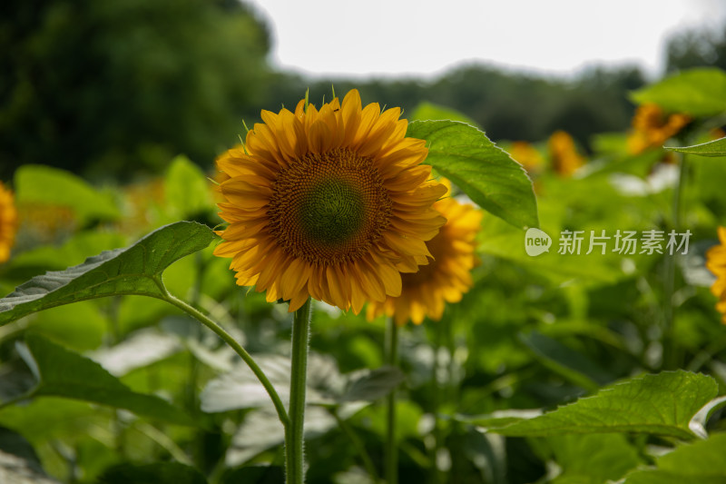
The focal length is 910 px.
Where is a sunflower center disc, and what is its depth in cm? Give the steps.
Pixel: (329, 207)
Opposite edges: (269, 227), (385, 188)
Size in pixels = sqrt((385 - 269)^2 + (227 - 188)^2) = 122 px
Real size: about 8.6 cm
Depth = focal length * real size / size in pixels = 910 * 8.6 / 122 = 64.1 cm
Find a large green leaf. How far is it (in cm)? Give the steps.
Pixel: (630, 409)
Opposite edges: (492, 430), (717, 392)
Size in pixels = sqrt((717 - 492)^2 + (430 - 392)^2) = 228 px
Real size: about 15.5 cm
Depth = focal length * real size / size in pixels = 910 * 15.5 / 228 = 61.9 cm
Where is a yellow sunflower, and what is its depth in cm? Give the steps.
Pixel: (328, 204)
Opposite edges: (220, 232), (441, 184)
Size in pixels = sqrt((441 - 220)^2 + (232 - 184)^2) = 226 px
Real size: about 15.6 cm
Depth = focal length * real size / size in pixels = 910 * 15.6 / 226 = 62.8 cm
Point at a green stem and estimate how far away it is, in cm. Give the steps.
Pixel: (670, 271)
Opposite edges: (666, 368), (681, 153)
Size in pixels = sqrt((681 - 666)^2 + (368 - 153)^2) = 216 px
Real size: about 23.5 cm
Depth = focal length * real size / size in pixels = 910 * 23.5 / 216 = 99.0 cm
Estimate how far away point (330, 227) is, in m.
0.642
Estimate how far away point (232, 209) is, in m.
0.606
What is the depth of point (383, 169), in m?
0.630
